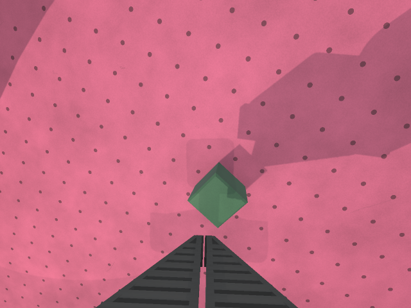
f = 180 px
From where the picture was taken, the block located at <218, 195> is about 0.128 meters away.
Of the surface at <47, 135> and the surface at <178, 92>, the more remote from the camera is the surface at <47, 135>.
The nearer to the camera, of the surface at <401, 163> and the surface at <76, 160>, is the surface at <401, 163>.
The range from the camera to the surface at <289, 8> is 0.123 meters.
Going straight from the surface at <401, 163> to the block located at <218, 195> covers 0.142 meters.
